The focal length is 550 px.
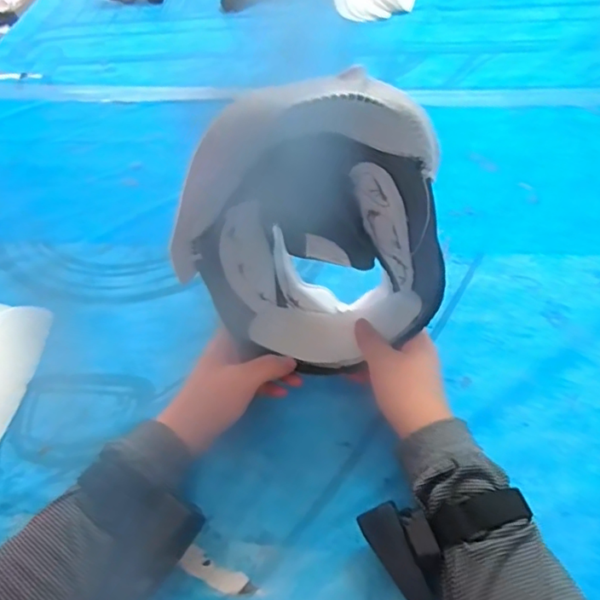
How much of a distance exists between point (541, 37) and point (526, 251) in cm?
51.1

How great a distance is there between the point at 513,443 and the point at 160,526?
0.29 m

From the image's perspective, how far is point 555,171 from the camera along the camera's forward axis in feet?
2.26

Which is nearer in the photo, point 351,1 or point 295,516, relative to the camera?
point 295,516

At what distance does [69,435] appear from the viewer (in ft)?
1.69

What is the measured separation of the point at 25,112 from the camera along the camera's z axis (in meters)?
0.86

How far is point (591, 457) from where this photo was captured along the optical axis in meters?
0.46

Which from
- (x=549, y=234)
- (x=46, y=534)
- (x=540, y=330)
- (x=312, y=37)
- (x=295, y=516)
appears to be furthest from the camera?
(x=312, y=37)

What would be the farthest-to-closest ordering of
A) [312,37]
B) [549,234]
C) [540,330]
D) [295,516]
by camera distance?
[312,37] > [549,234] > [540,330] > [295,516]

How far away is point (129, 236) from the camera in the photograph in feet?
2.18

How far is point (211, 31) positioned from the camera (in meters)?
1.05

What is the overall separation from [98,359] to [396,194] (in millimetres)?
352

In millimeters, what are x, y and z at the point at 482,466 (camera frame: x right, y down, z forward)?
(129, 118, 391)

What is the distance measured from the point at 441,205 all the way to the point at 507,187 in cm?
9.4

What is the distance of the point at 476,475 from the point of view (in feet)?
1.27

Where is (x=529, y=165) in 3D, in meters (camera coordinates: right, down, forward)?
(0.290, -0.169, 0.699)

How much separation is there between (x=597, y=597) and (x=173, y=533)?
0.995 feet

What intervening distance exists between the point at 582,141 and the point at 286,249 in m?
0.45

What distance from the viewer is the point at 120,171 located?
750mm

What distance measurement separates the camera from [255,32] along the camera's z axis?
1039mm

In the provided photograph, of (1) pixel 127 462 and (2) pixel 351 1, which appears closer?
(1) pixel 127 462

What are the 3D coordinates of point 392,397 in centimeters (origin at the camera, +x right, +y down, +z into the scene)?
(7.4, 7.8, 44.2)

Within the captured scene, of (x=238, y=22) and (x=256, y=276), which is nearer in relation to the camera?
(x=256, y=276)
